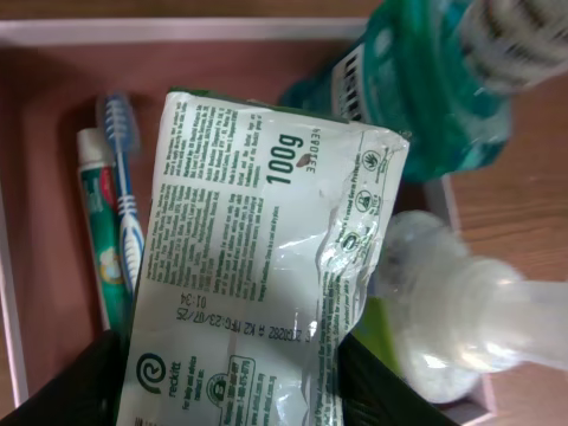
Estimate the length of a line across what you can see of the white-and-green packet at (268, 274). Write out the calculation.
Actual size ≈ 4.9 cm
Endpoints: (144, 256), (364, 288)
Size in pixels = √((364 − 144)² + (288 − 256)²) = 222 px
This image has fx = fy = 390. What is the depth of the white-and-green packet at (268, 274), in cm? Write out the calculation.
Depth = focal length × actual size / size in pixels = 390 × 4.9 / 222 = 8.6 cm
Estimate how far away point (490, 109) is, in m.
0.134
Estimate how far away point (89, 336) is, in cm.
21.6
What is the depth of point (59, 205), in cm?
22.0
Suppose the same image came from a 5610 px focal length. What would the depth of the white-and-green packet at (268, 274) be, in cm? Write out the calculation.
Depth = focal length × actual size / size in pixels = 5610 × 4.9 / 222 = 123.8 cm
